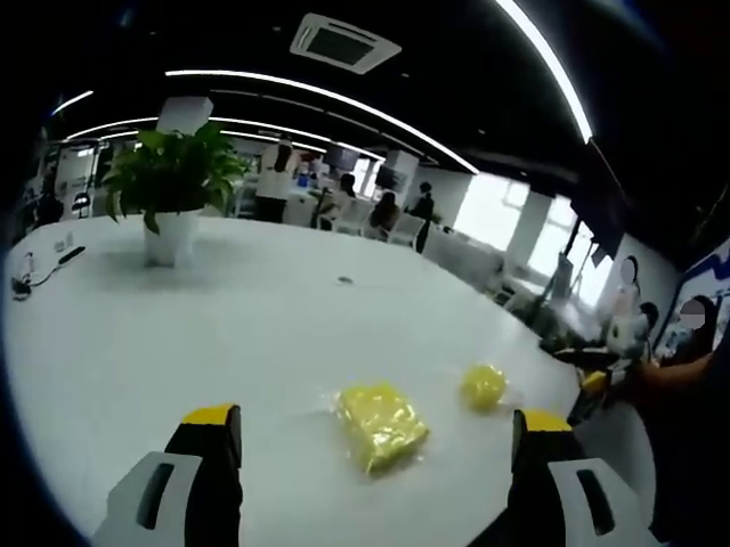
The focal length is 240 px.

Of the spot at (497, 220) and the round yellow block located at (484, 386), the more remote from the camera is the spot at (497, 220).
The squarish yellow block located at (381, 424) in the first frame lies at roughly 22 centimetres from the camera.
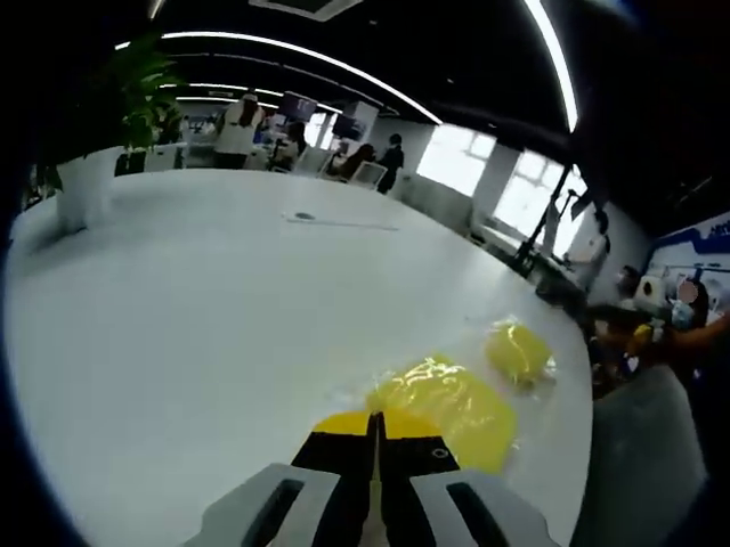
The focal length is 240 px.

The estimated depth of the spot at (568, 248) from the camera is 288 centimetres.
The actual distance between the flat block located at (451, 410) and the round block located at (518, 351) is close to 14 centimetres.
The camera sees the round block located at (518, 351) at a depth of 22 centimetres.
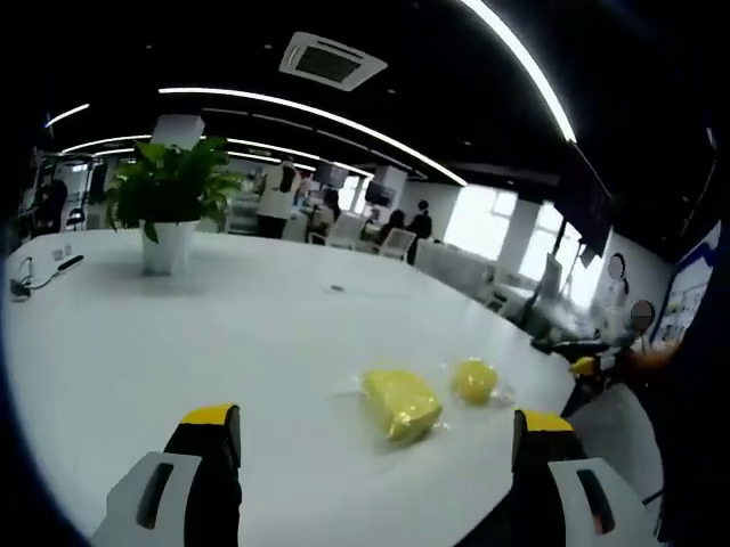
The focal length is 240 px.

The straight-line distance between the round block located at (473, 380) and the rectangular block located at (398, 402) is 16 centimetres.
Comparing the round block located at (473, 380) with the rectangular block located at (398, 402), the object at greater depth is the round block.
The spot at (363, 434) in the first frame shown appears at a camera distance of 21 centimetres.
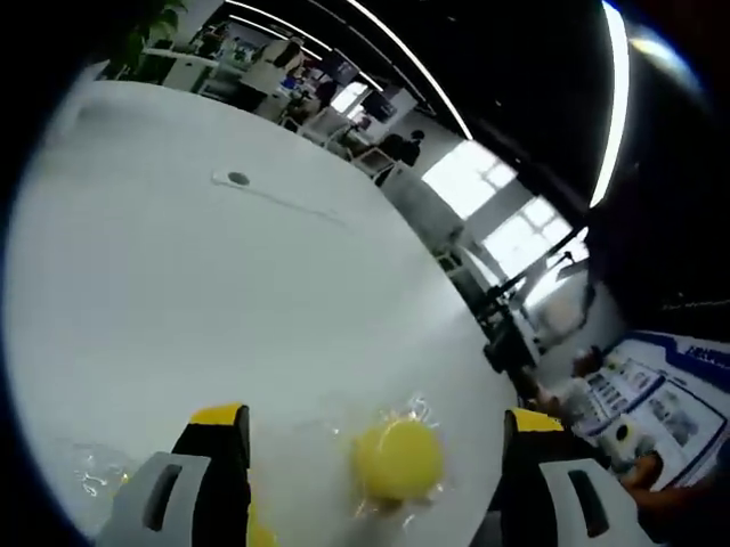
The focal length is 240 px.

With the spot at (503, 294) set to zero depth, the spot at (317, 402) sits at -69 centimetres.
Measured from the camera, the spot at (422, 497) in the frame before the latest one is 17 centimetres away.
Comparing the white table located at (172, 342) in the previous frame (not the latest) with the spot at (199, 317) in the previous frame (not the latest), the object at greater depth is the spot at (199, 317) in the previous frame (not the latest).
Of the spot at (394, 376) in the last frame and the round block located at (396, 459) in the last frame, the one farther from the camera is the spot at (394, 376) in the last frame.
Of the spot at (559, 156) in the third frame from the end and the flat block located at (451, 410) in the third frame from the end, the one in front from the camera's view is the flat block located at (451, 410) in the third frame from the end.
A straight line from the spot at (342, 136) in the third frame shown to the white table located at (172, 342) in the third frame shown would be 520 centimetres long.
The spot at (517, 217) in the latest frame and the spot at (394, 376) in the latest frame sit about 433 centimetres from each other.
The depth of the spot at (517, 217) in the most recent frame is 355 centimetres.
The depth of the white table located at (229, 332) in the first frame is 31 centimetres.
